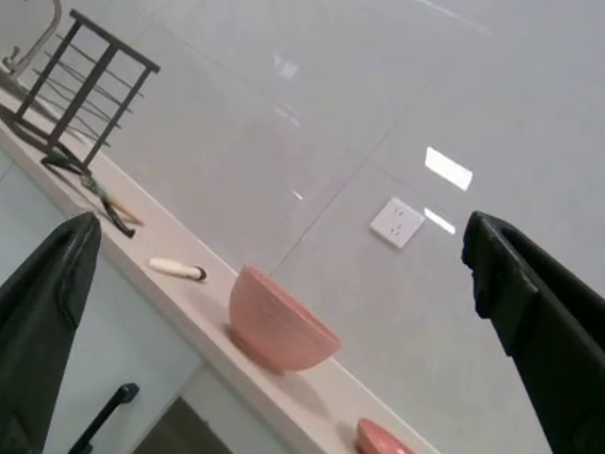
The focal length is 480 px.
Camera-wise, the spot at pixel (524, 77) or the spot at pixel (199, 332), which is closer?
the spot at pixel (199, 332)
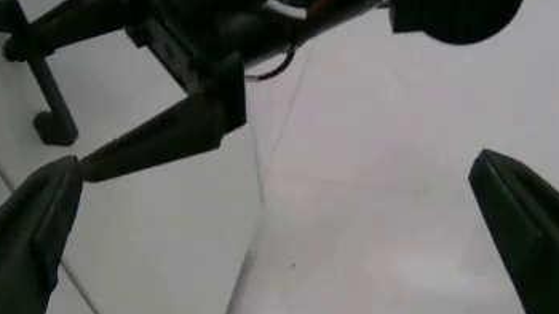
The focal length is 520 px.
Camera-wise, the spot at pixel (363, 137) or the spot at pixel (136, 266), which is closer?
the spot at pixel (136, 266)
